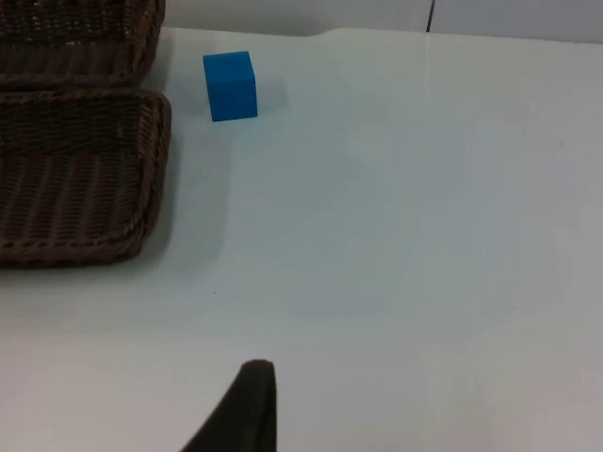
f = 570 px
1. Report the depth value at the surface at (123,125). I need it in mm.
549 mm.
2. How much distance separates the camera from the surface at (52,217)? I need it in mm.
504 mm.
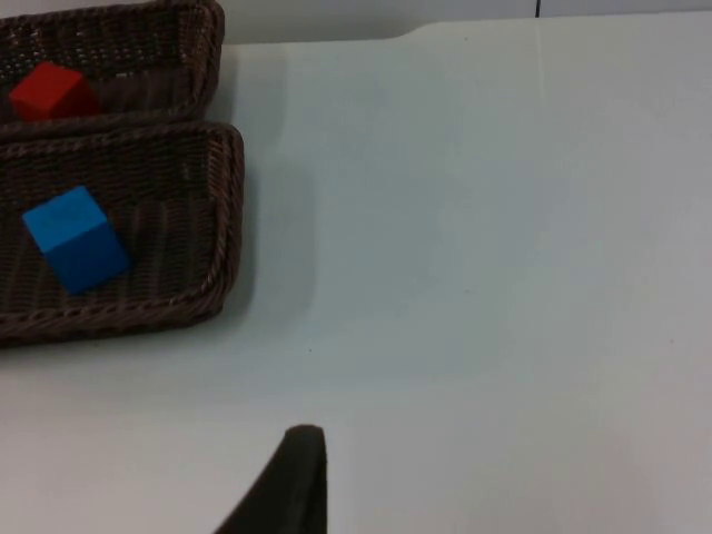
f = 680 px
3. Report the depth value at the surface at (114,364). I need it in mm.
483 mm.
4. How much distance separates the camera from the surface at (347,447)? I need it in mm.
423 mm.
